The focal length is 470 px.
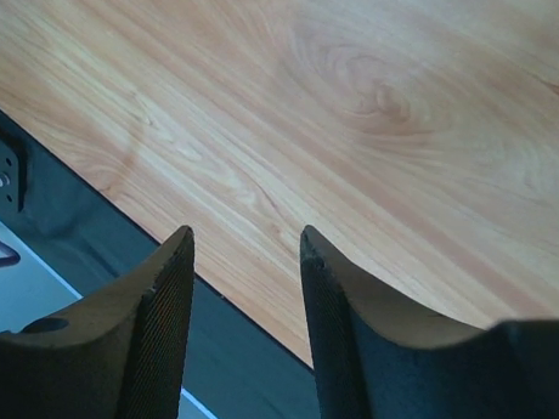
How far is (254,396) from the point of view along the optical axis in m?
0.33

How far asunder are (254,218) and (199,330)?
116 millimetres

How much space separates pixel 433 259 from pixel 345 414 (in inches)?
5.24

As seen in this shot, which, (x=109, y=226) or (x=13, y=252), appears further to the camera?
(x=13, y=252)

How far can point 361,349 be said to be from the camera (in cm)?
6.9

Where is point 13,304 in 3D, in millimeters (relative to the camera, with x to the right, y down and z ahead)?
(-278, 99, 482)

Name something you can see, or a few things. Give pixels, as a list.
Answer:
- dark strip (148, 252)

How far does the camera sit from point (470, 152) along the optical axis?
171 mm

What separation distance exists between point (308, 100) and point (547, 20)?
0.09m

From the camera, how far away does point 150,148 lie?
0.26 metres

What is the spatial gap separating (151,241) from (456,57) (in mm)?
214

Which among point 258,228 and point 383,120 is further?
point 258,228

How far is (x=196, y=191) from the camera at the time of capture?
25.7 cm

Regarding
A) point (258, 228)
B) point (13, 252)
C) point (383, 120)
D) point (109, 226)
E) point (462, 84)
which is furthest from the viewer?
point (13, 252)

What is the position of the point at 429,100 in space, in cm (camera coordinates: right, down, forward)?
(5.4, -3.9, 16.9)

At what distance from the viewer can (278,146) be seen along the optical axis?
213mm

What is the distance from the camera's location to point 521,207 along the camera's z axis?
0.566 feet

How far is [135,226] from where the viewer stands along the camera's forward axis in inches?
11.93
